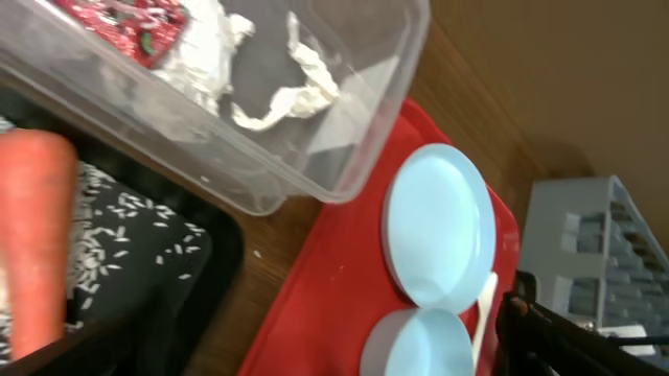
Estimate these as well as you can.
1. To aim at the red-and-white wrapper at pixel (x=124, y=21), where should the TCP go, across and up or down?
13.0 centimeters left, then 7.4 centimeters up
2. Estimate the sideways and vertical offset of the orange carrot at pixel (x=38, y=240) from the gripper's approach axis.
14.7 centimeters left, then 2.4 centimeters down
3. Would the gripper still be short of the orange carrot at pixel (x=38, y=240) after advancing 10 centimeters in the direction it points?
nope
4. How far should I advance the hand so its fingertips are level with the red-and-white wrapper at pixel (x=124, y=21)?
16.1 centimeters
